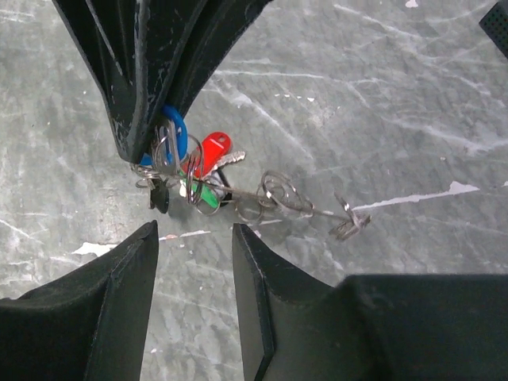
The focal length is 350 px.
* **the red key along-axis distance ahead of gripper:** 13.9 centimeters
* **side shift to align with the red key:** 1.3 centimeters to the right
